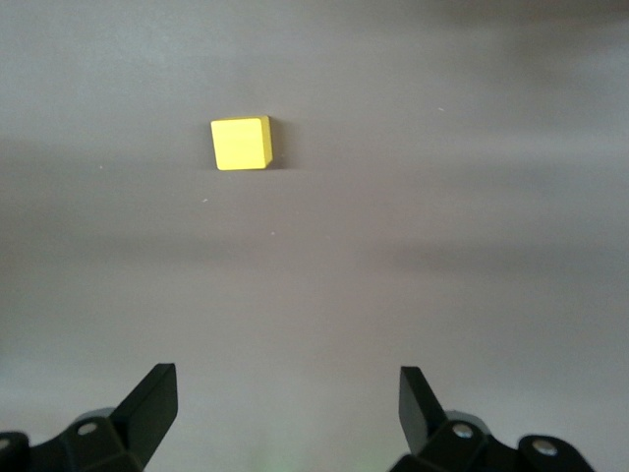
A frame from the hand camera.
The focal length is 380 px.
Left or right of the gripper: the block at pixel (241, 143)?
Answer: left
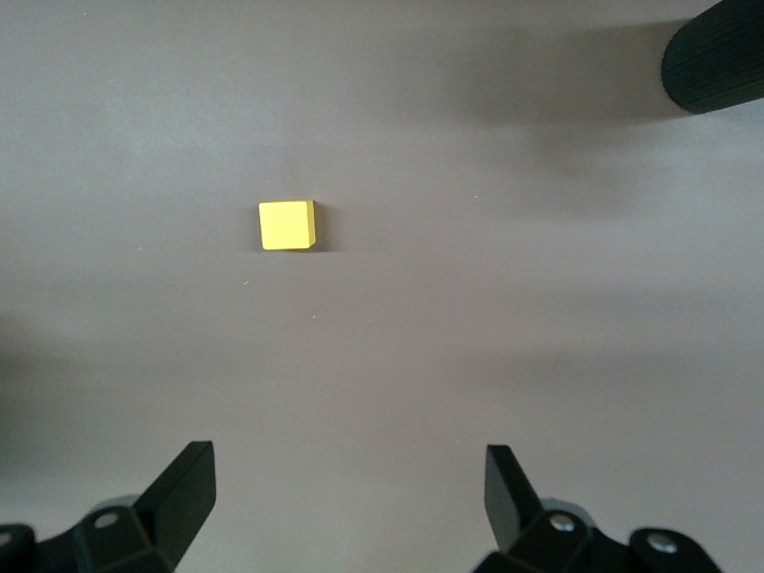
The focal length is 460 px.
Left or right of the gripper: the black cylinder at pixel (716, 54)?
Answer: right
